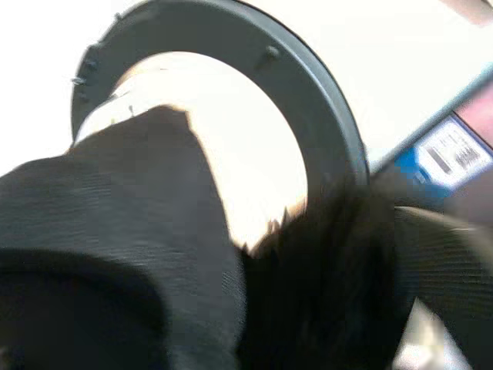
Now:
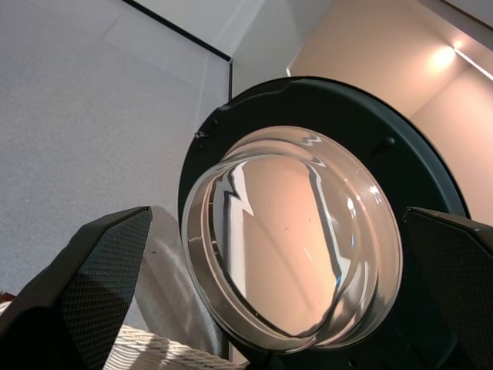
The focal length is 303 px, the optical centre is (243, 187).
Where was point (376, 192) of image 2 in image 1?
[265, 106]
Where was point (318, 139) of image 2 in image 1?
[200, 59]
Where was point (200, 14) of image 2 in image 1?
out of view
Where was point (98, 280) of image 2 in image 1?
on the gripper
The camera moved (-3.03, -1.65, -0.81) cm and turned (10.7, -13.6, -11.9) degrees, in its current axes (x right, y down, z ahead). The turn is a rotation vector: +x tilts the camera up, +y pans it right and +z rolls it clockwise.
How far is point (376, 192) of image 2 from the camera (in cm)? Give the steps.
Same point in image 1: (265, 106)
Lens distortion: small
Corrected for the turn = (265, 106) rotated by (-10.7, 13.6, 11.9) degrees = (349, 176)
Disparity in x = 349 - 376 = -27 px
Pixels from centre = 349 - 243 = 106 px
Depth = (focal length * move right - pixels from centre * move ahead) / disparity = (303 * (-3.03) - 106 * (-0.81)) / (-27) = (-918.09 - (-85.86)) / (-27) = -832.23 / (-27) = 30.8 cm
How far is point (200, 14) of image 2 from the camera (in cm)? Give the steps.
Same point in image 1: out of view, so can't triangulate
Estimated depth: about 140.9 cm
